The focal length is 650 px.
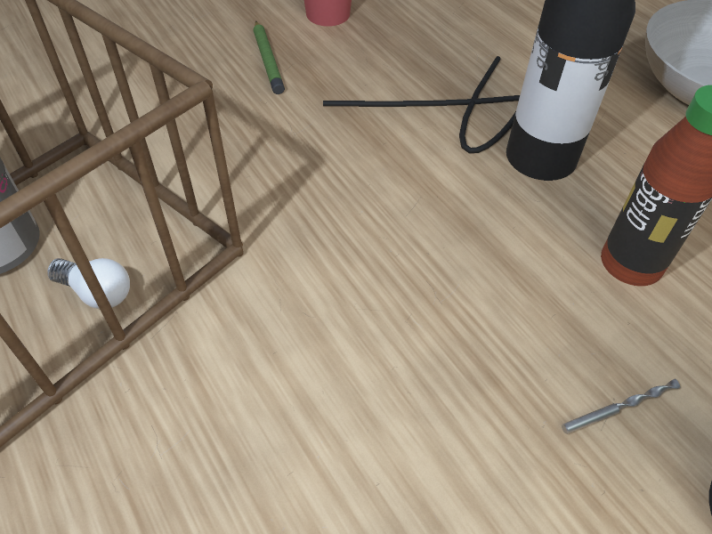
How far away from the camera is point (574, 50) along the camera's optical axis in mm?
442

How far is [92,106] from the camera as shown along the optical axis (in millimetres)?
585

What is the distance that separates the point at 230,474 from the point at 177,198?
0.220m

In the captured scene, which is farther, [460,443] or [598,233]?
[598,233]

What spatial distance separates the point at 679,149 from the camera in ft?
1.270

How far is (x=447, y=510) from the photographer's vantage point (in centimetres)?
37.1

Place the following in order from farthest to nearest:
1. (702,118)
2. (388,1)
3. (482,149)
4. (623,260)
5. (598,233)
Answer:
(388,1), (482,149), (598,233), (623,260), (702,118)

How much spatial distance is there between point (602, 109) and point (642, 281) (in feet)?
0.654

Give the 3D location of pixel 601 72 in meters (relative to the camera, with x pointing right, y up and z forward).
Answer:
(0.171, 0.136, 0.456)

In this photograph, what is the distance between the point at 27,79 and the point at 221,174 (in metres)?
0.313

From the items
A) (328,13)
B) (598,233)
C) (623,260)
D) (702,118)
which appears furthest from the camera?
(328,13)

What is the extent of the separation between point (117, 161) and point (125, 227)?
0.212ft

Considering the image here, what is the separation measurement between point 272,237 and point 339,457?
0.180 m

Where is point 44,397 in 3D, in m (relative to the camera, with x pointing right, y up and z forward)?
(-0.190, -0.079, 0.397)

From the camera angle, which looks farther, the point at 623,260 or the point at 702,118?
the point at 623,260

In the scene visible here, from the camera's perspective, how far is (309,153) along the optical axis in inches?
21.70

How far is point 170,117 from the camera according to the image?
351 mm

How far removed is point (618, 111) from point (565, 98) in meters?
0.149

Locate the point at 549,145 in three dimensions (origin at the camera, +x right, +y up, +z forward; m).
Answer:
(0.150, 0.094, 0.507)

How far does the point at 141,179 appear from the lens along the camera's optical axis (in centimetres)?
36.4

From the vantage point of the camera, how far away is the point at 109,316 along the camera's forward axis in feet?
1.316

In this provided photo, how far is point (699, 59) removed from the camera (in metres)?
0.635

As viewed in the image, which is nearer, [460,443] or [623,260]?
[460,443]
